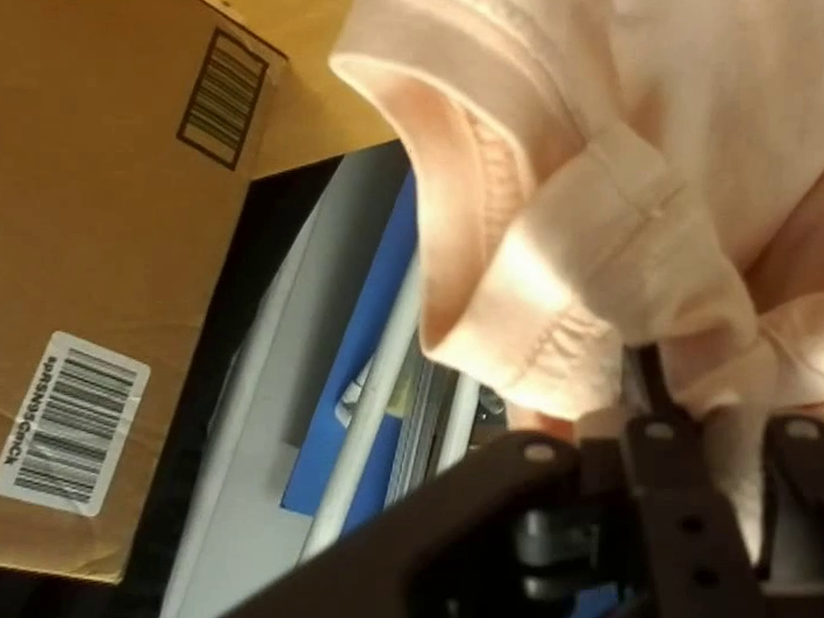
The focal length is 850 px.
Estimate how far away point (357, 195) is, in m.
1.430
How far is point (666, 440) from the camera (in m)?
0.125
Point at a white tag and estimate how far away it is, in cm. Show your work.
Position in the image: (62, 451)
Endpoints: (41, 505), (100, 347)
Apparent span = sqrt((100 - 41)^2 + (505 - 347)^2) = 169 px
Actual span ≈ 7.6 cm
Distance from the camera = focal length * actual span / apparent span = 850 * 7.6 / 169 = 38.2 cm
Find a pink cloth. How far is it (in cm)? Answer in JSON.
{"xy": [666, 50], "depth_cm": 17.0}
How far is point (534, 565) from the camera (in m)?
0.120
